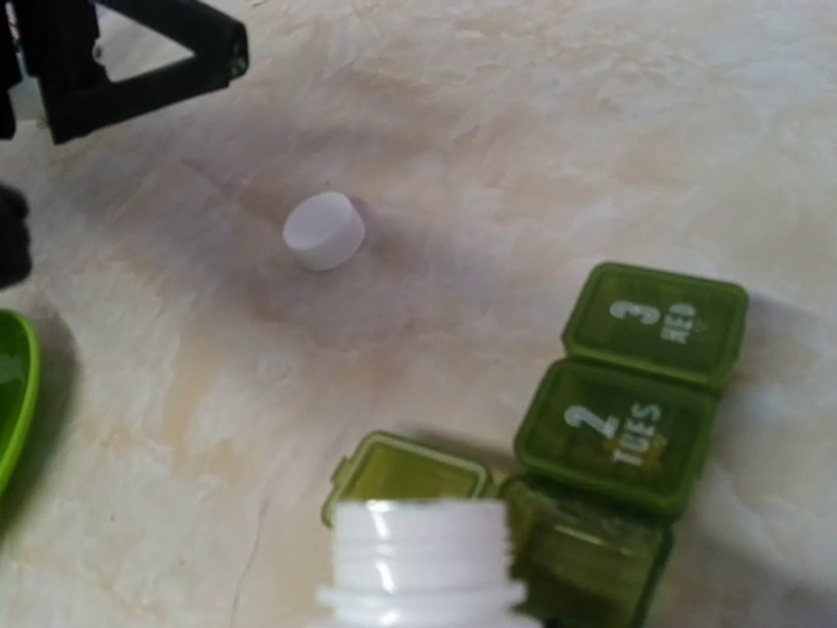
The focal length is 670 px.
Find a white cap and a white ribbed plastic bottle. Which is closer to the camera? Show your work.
White cap: pixel (323, 232), depth: about 23.8 cm
White ribbed plastic bottle: pixel (416, 563), depth: about 8.0 cm
Comparison: 8.0 < 23.8
Closer: white ribbed plastic bottle
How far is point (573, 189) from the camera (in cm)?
22.1
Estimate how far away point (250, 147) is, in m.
0.324
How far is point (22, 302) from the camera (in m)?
0.329
